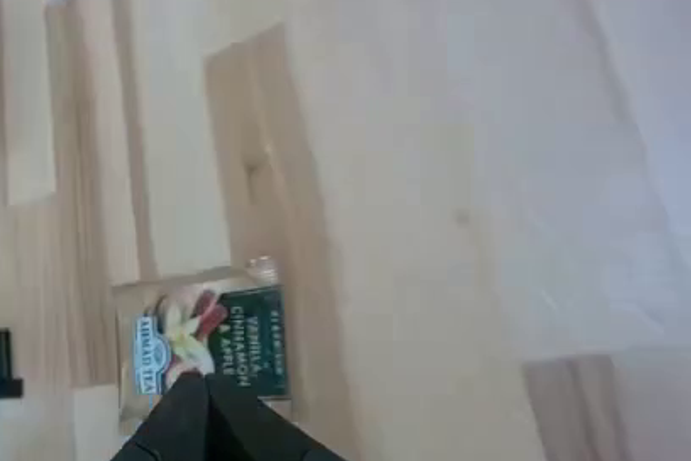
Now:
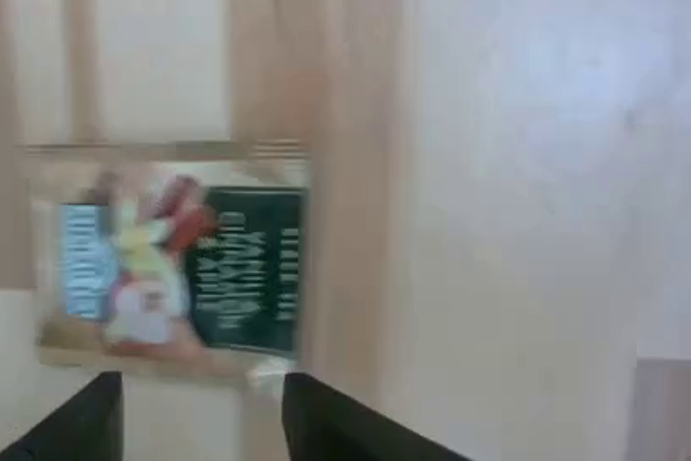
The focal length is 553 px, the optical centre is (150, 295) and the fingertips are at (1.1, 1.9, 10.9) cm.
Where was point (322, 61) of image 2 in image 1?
[278, 213]
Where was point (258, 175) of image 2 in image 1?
[250, 282]
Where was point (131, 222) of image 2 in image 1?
[177, 323]
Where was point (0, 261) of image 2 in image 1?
[95, 367]
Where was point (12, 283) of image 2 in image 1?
[103, 380]
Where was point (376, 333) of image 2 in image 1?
[341, 374]
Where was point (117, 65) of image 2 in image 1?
[164, 233]
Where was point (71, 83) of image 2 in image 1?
[139, 247]
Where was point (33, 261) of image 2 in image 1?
[118, 363]
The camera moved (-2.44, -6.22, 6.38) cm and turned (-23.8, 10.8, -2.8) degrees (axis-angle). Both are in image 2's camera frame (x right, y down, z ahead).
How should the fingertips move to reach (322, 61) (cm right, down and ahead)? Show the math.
Match in image 1: (278, 213)
Lens distortion: small
Without the rotation = (278, 213) rotated by (23.8, -10.8, 2.8) degrees = (192, -42)
Shift in x = 192 − 322 = -130 px
Pixels from centre = 192 − 150 = 42 px
Depth = (focal length × move right − pixels from centre × move ahead) ÷ shift = (553 × (-2.44) − 42 × 6.38) ÷ (-130) = (-1349.32 − 267.96) ÷ (-130) = -1617.28 ÷ (-130) = 12.4 cm
Right of the camera = (x − centre x) × depth ÷ focal length = (322 − 150) × 12.4 ÷ 553 = 3.9 cm
Down from the camera = (y − centre y) × depth ÷ focal length = (61 − 295) × 12.4 ÷ 553 = -5.2 cm
Offset = (right, down, depth) − fingertips = (3.9, -5.2, 12.4) − (1.1, 1.9, 10.9) = (2.8, -7.1, 1.5) cm
Between the fingers? no
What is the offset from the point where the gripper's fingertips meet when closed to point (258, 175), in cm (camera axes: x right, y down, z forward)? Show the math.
Match in image 1: (250, 282)
Lens distortion: small
Without the rotation = (250, 282) rotated by (23.8, -10.8, 2.8) degrees = (154, 40)
Shift in y = 40 − 175 = -135 px
Pixels from centre = 40 − 295 = -255 px
Depth = (focal length × move down − pixels from centre × move ahead) ÷ shift = (553 × (-6.22) − (-255) × 6.38) ÷ (-135) = (-3439.66 − (-1626.9)) ÷ (-135) = -1812.76 ÷ (-135) = 13.4 cm
Right of the camera = (x − centre x) × depth ÷ focal length = (258 − 150) × 13.4 ÷ 553 = 2.6 cm
Down from the camera = (y − centre y) × depth ÷ focal length = (175 − 295) × 13.4 ÷ 553 = -2.9 cm
Offset = (right, down, depth) − fingertips = (2.6, -2.9, 13.4) − (1.1, 1.9, 10.9) = (1.5, -4.8, 2.5) cm
Between the fingers? no
